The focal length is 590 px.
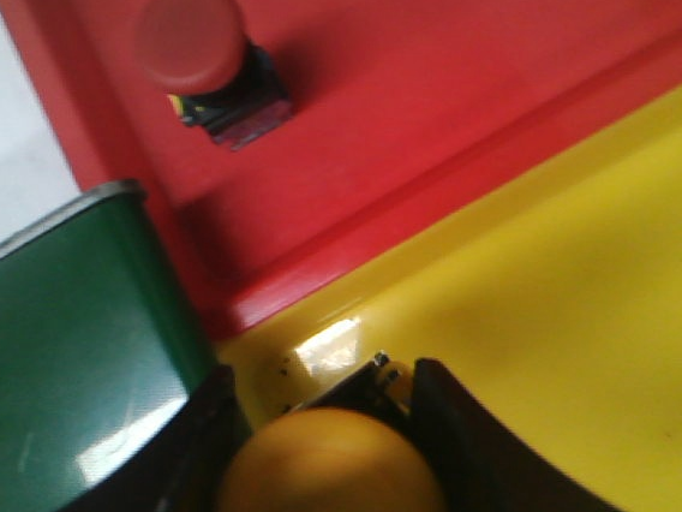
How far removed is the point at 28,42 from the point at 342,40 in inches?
5.24

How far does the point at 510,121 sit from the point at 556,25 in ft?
0.148

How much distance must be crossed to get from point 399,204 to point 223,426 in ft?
0.473

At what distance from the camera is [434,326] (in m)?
0.245

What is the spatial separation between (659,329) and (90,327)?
0.209m

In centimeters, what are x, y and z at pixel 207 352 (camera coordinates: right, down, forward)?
(-4.4, 3.2, 19.5)

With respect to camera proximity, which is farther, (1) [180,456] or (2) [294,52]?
(2) [294,52]

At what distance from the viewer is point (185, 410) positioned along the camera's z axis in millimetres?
94

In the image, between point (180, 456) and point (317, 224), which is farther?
point (317, 224)

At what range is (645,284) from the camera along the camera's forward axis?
23.7cm

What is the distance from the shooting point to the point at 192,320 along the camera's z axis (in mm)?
196

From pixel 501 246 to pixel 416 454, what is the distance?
16.3 centimetres

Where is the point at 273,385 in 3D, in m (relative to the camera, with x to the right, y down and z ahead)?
(-0.028, 0.054, 0.247)

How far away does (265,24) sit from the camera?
264mm

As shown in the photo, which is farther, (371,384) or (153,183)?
(153,183)

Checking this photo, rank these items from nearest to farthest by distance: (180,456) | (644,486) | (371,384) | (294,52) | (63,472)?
(180,456)
(371,384)
(63,472)
(644,486)
(294,52)

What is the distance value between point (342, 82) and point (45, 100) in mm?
124

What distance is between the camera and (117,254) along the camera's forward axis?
19.3 centimetres

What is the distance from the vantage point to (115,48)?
271 mm

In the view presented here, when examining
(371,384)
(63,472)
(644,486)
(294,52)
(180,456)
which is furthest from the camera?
(294,52)

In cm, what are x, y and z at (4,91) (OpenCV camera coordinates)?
(-16.1, -7.8, 27.9)

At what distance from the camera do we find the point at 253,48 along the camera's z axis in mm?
215

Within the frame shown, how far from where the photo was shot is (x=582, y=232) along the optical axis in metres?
0.241
